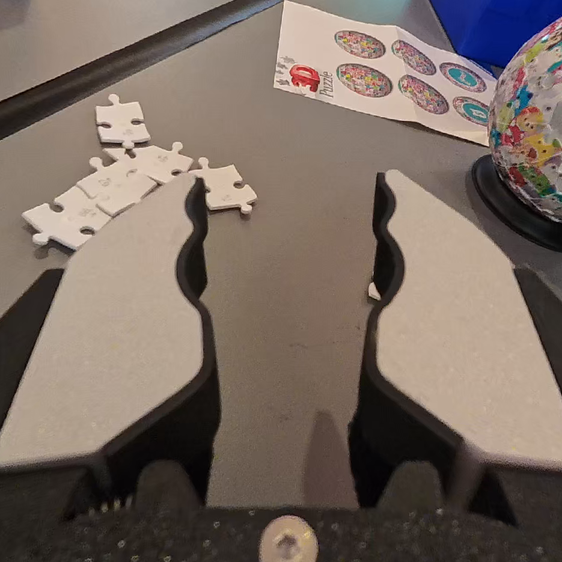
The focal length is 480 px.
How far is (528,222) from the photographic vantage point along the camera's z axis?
29.3cm

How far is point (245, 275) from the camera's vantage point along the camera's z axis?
22.1cm

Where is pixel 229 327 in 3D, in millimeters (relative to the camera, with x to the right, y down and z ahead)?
(-21, 17, 204)

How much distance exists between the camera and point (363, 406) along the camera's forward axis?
80 mm

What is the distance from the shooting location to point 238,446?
0.179 metres

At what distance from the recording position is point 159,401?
0.071 m

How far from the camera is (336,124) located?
0.310 m

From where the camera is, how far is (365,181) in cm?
28.3

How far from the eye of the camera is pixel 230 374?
0.633ft

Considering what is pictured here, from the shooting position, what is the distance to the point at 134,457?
69mm

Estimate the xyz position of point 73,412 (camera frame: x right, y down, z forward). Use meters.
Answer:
(-0.028, 0.017, 0.071)

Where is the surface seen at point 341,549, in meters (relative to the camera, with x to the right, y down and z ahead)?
(0.006, 0.026, 0.053)
